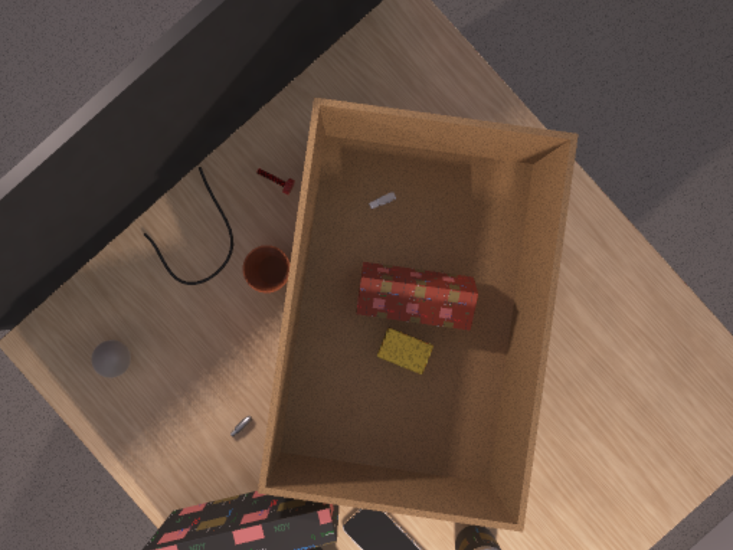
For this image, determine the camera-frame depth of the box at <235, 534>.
1.06 meters
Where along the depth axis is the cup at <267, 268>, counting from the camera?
1.26 meters
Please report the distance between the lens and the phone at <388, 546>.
1.25 meters
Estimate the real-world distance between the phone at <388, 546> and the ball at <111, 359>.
0.59 meters
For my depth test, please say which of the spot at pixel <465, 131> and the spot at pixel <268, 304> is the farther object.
The spot at pixel <268, 304>
